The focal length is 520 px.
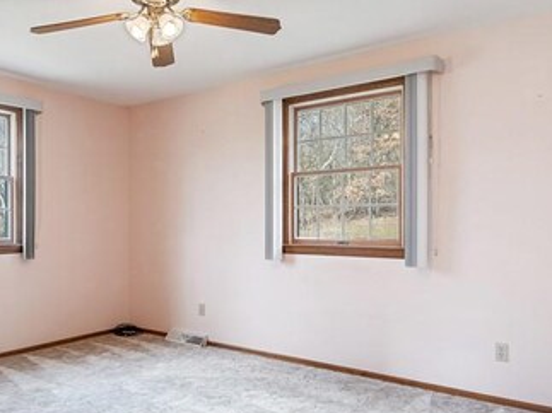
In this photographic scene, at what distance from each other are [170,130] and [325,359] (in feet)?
8.67

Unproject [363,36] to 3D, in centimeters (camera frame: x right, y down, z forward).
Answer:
(57, -115, 373)

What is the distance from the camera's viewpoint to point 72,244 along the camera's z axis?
4.83 metres

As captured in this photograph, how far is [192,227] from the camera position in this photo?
4995 millimetres

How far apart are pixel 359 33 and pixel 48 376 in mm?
3309

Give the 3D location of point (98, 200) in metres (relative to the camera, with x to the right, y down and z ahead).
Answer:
(-1.82, -0.06, 5.11)

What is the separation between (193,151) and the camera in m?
4.99

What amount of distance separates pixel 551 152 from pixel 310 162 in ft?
5.52

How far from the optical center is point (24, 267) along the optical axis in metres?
4.38

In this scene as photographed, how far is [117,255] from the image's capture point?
5.32 meters

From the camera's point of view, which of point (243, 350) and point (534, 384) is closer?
point (534, 384)

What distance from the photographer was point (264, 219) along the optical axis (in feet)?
14.9

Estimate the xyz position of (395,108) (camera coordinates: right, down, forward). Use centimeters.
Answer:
(85, -71, 401)

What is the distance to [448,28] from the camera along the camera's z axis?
3656 millimetres

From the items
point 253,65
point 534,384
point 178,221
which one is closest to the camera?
point 534,384

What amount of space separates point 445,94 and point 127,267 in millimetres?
3491

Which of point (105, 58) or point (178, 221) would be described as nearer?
point (105, 58)

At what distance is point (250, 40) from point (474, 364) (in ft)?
8.65

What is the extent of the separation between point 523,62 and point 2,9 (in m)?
3.18

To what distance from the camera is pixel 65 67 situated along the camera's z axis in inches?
160

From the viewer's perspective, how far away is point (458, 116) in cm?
371

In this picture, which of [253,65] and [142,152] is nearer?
[253,65]

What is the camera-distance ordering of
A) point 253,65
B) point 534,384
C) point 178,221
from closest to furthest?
point 534,384, point 253,65, point 178,221
